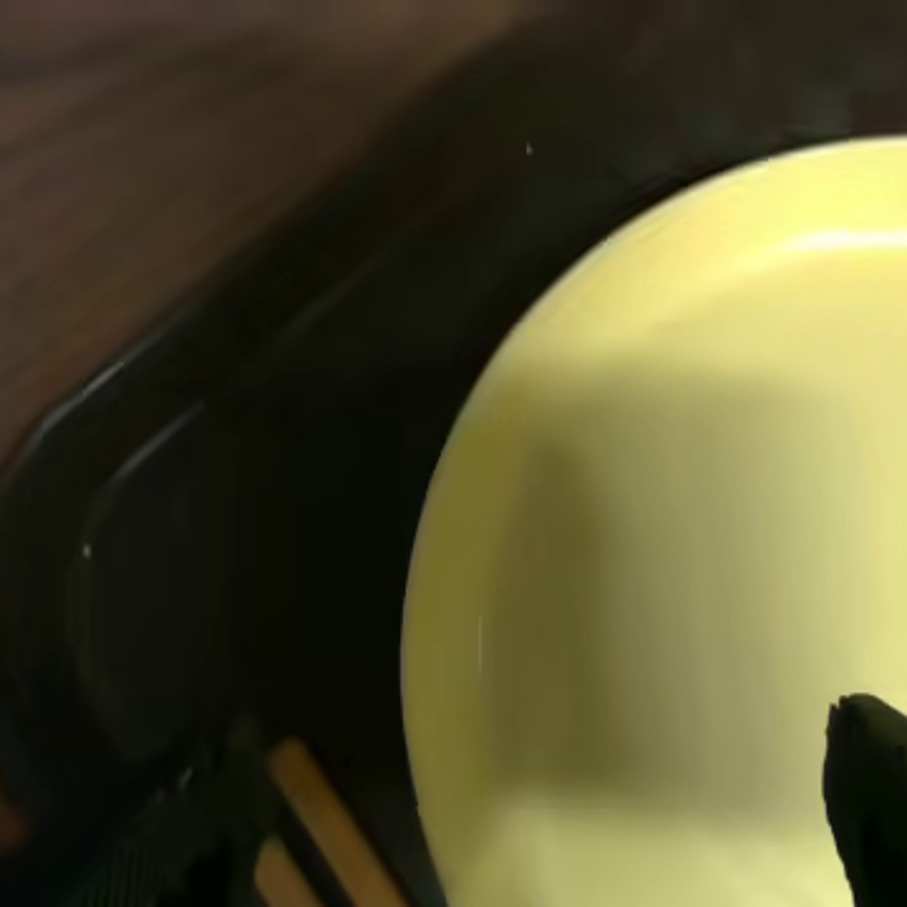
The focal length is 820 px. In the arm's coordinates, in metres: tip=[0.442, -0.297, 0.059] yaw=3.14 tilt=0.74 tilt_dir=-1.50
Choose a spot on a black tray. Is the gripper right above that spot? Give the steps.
Black tray: pixel (187, 555)
Where the gripper would land: (546, 724)
Error right in the image ≈ -0.074 m
Error up in the image ≈ 0.032 m
Image right, in the arm's axes = (cos(yaw), sin(yaw)) = (cos(3.14), sin(3.14)) = (-1.000, 0.002)
Image up, in the arm's axes = (-sin(yaw), cos(yaw)) = (-0.002, -1.000)
Move = error right × image right + error up × image up = -0.074 × (-1.000, 0.002) + 0.032 × (-0.002, -1.000) = (0.074, -0.032) m
New position = tip + move = (0.442, -0.297) + (0.074, -0.032) = (0.516, -0.329) m
Distance to move = √(0.074² + (-0.032)²) = 0.081 m
Lined up (within 0.02 m)? 0.081 ≥ 0.02, so no
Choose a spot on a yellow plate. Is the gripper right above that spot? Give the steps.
Yellow plate: pixel (888, 444)
Where the gripper would land: (546, 724)
Error right in the image ≈ 0.067 m
Error up in the image ≈ 0.053 m
Image right, in the arm's axes = (cos(yaw), sin(yaw)) = (cos(3.14), sin(3.14)) = (-1.000, 0.002)
Image up, in the arm's axes = (-sin(yaw), cos(yaw)) = (-0.002, -1.000)
Move = error right × image right + error up × image up = 0.067 × (-1.000, 0.002) + 0.053 × (-0.002, -1.000) = (-0.067, -0.053) m
New position = tip + move = (0.442, -0.297) + (-0.067, -0.053) = (0.375, -0.350) m
Distance to move = √((-0.067)² + (-0.053)²) = 0.085 m
Lined up (within 0.02 m)? 0.085 ≥ 0.02, so no
